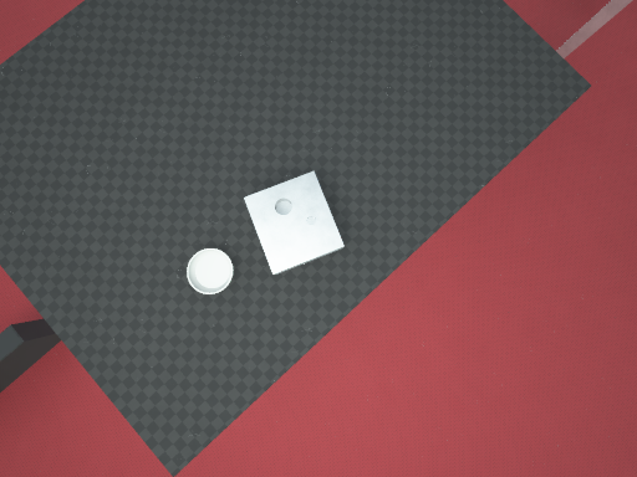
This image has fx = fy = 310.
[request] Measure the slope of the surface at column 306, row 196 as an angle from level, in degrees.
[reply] Around 0 deg.
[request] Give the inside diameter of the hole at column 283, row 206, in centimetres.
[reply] Around 3.5cm.
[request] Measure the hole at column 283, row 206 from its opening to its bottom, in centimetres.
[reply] Around 2.4cm.
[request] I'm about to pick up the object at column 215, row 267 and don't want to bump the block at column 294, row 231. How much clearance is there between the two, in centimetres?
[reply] Around 8.1cm.
